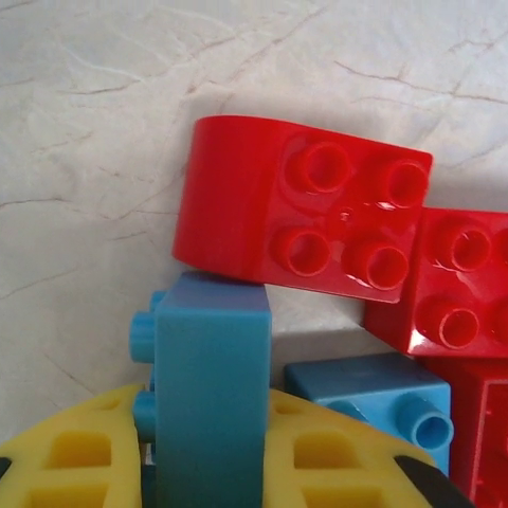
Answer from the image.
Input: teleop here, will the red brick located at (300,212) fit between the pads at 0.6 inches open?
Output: No
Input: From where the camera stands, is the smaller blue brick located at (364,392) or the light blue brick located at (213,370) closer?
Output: The light blue brick
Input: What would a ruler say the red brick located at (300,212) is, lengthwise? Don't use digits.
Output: Two inches
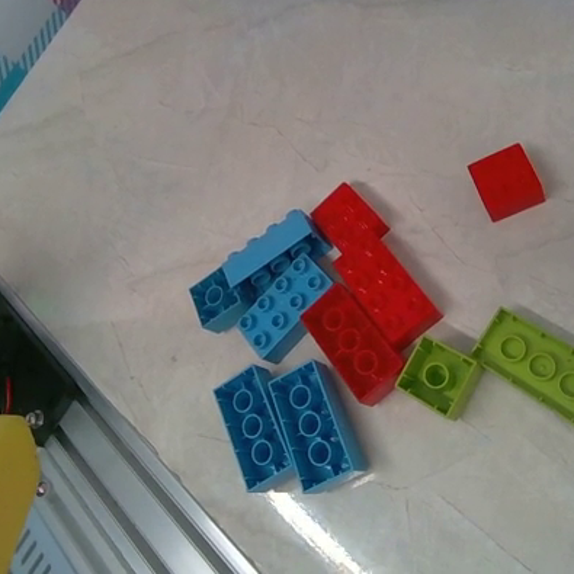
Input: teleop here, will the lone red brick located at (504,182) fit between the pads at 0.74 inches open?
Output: No
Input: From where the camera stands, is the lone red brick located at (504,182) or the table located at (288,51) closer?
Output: The lone red brick
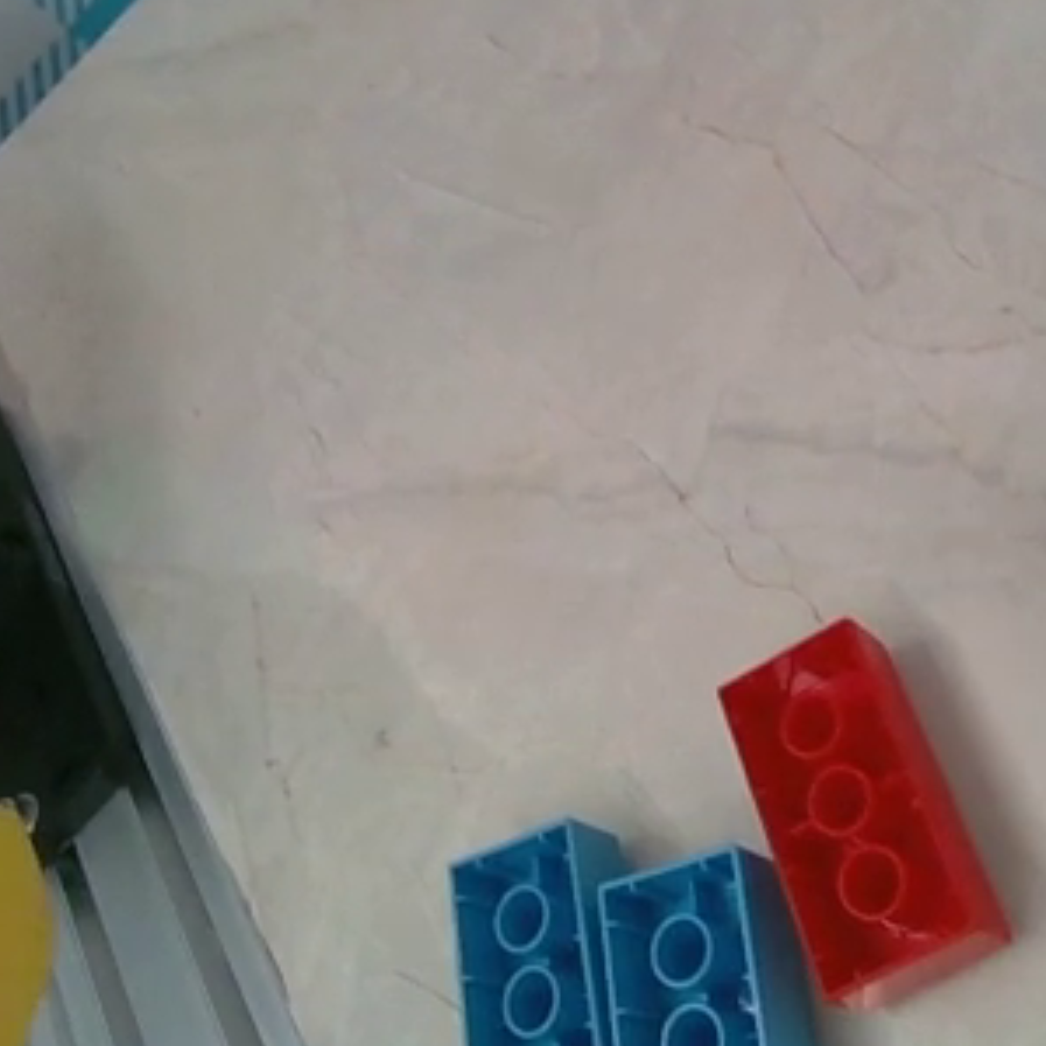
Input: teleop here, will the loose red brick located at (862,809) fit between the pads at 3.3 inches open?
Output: Yes
